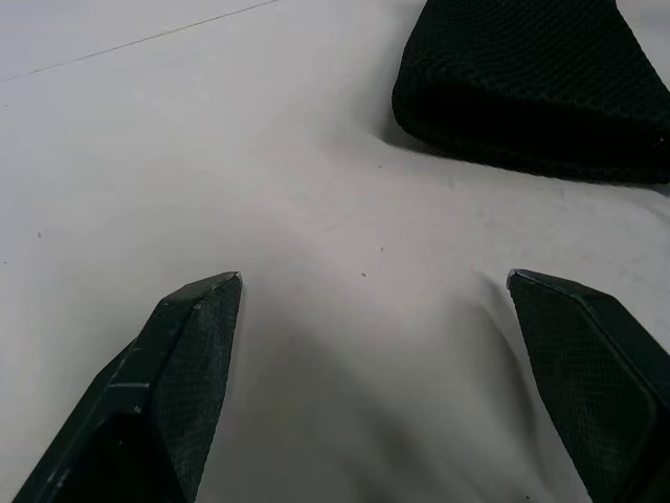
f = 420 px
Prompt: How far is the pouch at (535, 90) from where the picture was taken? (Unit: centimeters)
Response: 12.3 cm.

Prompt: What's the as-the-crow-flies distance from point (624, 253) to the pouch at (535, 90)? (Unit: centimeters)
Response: 5.5 cm.

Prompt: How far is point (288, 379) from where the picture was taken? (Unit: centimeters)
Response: 9.8 cm.

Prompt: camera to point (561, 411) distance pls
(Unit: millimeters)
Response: 78 mm.

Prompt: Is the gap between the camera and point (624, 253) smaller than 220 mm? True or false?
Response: True.

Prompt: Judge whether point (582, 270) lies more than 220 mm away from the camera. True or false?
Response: False.

